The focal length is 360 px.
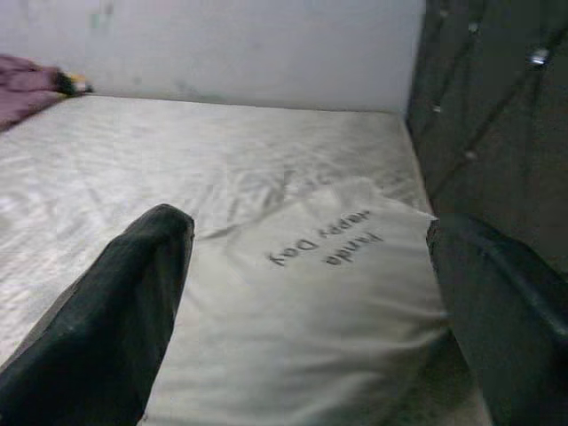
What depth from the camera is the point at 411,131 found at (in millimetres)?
1090

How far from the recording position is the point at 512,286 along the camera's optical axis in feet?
0.218

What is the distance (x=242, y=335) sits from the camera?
337 millimetres

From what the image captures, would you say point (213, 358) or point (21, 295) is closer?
point (213, 358)

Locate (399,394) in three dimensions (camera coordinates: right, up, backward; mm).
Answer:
(121, -193, -377)

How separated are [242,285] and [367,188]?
0.274 metres

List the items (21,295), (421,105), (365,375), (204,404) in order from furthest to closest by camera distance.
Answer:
1. (421,105)
2. (21,295)
3. (365,375)
4. (204,404)

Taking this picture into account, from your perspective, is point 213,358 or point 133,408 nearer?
point 133,408

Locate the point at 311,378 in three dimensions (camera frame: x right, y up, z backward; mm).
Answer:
(24, -150, -320)

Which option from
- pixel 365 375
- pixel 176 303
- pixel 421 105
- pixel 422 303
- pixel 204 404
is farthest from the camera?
pixel 421 105

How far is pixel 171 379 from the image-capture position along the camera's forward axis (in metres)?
0.306

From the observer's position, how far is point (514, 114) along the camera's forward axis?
1.477 feet

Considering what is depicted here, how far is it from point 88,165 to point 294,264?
2.602 feet

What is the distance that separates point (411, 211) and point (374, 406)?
0.260 meters

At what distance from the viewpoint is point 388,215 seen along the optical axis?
19.16 inches

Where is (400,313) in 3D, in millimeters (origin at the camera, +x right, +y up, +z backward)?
(124, -111, -386)

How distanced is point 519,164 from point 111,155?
969mm

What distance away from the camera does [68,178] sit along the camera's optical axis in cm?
90.4

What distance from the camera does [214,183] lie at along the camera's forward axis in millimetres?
883

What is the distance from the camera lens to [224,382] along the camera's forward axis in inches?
12.03

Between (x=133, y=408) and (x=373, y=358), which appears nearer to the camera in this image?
(x=133, y=408)

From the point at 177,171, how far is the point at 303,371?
0.720m

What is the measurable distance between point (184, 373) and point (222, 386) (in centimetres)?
3.5
